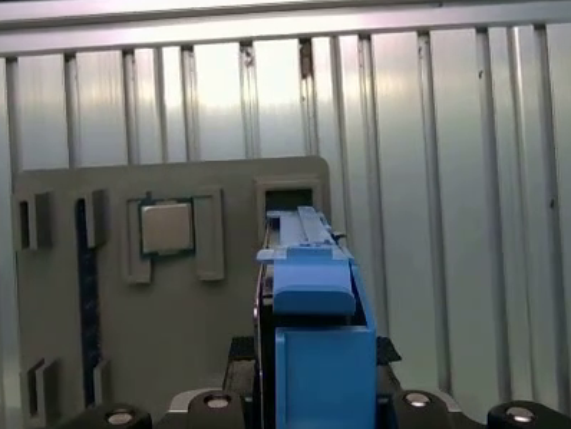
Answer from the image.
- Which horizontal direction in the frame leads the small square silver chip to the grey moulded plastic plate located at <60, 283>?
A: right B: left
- B
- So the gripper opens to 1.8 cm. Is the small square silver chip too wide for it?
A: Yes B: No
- A
